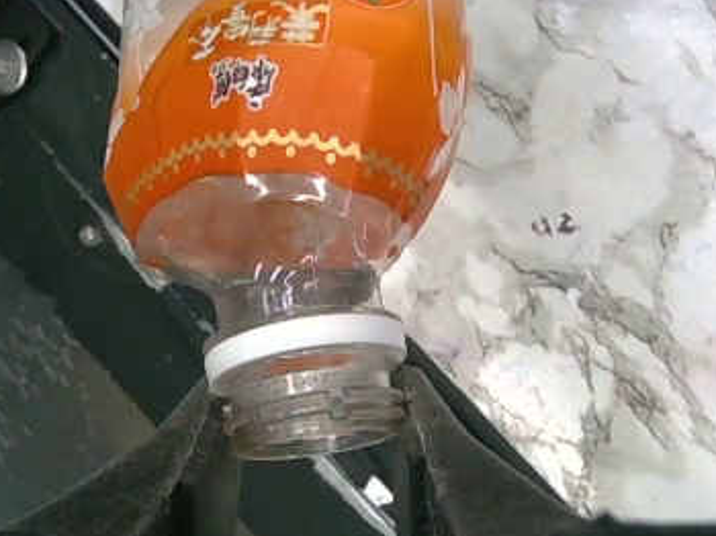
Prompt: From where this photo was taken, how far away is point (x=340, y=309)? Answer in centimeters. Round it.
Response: about 11 cm

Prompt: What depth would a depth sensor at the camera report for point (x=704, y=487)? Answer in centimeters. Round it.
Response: about 38 cm

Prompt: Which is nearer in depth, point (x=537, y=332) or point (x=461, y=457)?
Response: point (x=461, y=457)

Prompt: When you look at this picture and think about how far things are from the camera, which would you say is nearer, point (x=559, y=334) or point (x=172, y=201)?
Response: point (x=172, y=201)

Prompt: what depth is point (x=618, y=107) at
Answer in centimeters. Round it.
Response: about 37 cm

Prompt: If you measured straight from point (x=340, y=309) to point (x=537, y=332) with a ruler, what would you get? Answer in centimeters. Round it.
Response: about 29 cm

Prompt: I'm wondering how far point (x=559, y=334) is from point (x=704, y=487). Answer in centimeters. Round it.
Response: about 10 cm

